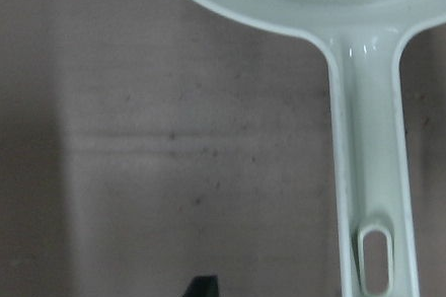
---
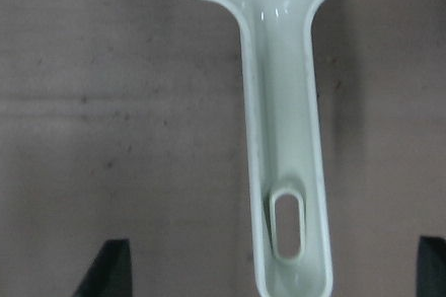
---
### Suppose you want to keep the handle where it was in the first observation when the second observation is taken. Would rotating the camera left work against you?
no

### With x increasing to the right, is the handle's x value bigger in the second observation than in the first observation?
no

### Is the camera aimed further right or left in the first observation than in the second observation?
left

